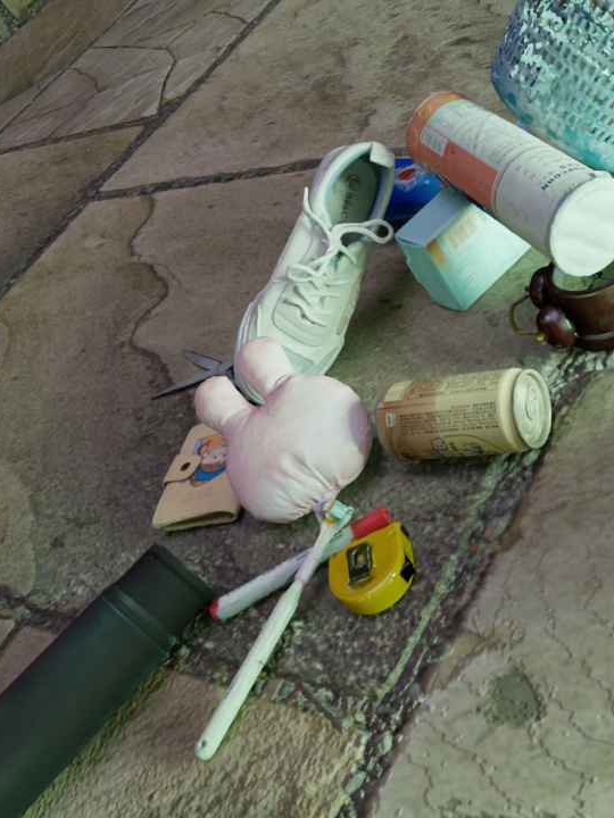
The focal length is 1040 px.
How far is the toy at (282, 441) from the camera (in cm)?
80.4
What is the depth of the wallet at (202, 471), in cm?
86.6
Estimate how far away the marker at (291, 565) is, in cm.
73.9
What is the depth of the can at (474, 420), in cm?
73.7
